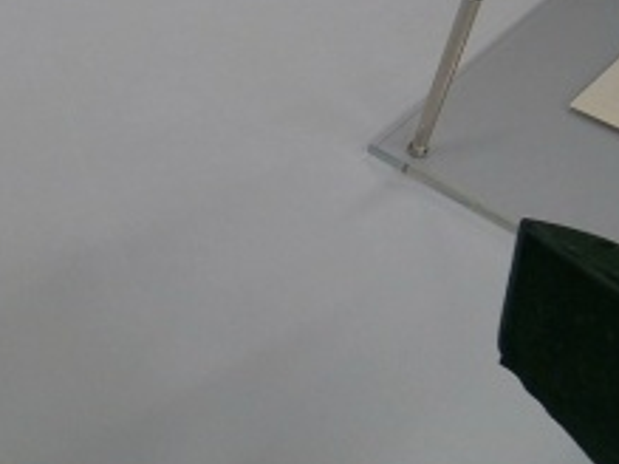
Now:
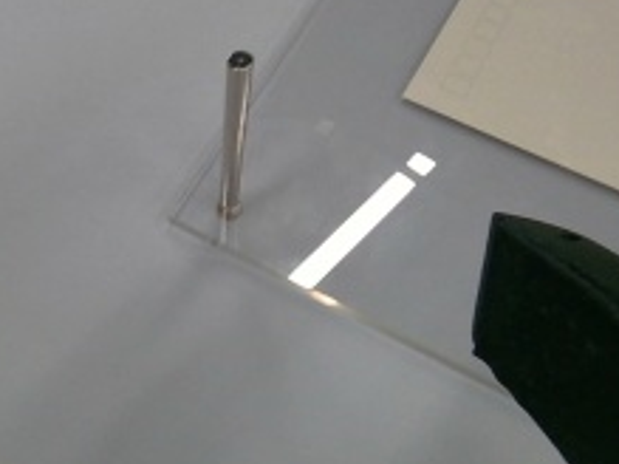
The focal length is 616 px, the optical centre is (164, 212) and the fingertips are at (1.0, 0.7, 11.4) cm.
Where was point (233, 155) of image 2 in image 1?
[434, 103]
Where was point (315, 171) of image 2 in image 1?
[491, 141]
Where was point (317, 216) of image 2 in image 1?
[491, 169]
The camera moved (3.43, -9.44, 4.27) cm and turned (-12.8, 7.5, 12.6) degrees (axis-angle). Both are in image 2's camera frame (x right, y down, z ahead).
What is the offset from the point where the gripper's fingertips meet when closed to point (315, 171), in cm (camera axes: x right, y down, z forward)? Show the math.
In image 1: (491, 141)
Lens distortion: small
Without the rotation = (491, 141) rotated by (12.8, -7.5, -12.6) degrees = (373, -58)
Parallax in y = -58 - 171 = -229 px
Pixels from centre = -58 - 212 = -270 px
Depth = (focal length * move down - pixels from centre * move ahead) / parallax = (616 * (-9.44) - (-270) * 4.27) / (-229) = (-5815.04 - (-1152.9)) / (-229) = -4662.14 / (-229) = 20.4 cm
Right of the camera = (x - centre x) * depth / focal length = (315 - 164) * 20.4 / 616 = 5.0 cm
Down from the camera = (y - centre y) * depth / focal length = (171 - 212) * 20.4 / 616 = -1.4 cm
From the fingertips = (right, down, depth) - fingertips = (5.0, -1.4, 20.4) - (1.0, 0.7, 11.4) = (4.0, -2.1, 9.0) cm
Between the fingers? no
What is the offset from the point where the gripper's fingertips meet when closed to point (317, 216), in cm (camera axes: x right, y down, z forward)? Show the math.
In image 1: (491, 169)
Lens distortion: small
Without the rotation = (491, 169) rotated by (12.8, -7.5, -12.6) degrees = (376, -29)
Parallax in y = -29 - 216 = -245 px
Pixels from centre = -29 - 212 = -241 px
Depth = (focal length * move down - pixels from centre * move ahead) / parallax = (616 * (-9.44) - (-241) * 4.27) / (-245) = (-5815.04 - (-1029.07)) / (-245) = -4785.97 / (-245) = 19.5 cm
Right of the camera = (x - centre x) * depth / focal length = (317 - 164) * 19.5 / 616 = 4.8 cm
Down from the camera = (y - centre y) * depth / focal length = (216 - 212) * 19.5 / 616 = 0.1 cm
From the fingertips = (right, down, depth) - fingertips = (4.8, 0.1, 19.5) - (1.0, 0.7, 11.4) = (3.8, -0.6, 8.1) cm
Between the fingers? no
